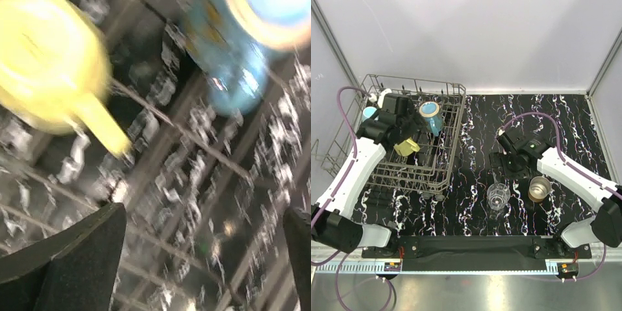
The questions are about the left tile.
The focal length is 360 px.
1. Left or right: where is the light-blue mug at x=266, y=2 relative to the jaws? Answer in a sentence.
Measured against the claw, the light-blue mug at x=266, y=2 lies right.
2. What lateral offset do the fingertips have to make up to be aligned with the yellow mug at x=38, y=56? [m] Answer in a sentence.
The sideways correction needed to align the end effector with the yellow mug at x=38, y=56 is 0.094 m to the left.
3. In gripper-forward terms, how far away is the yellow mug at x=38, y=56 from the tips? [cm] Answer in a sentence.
Measured along the approach axis, the fingertips are short of the yellow mug at x=38, y=56 by 9.3 cm.
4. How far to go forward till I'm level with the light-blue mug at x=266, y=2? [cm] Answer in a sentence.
The forward distance from the fingertips along the tool axis to the light-blue mug at x=266, y=2 is 16.6 cm.
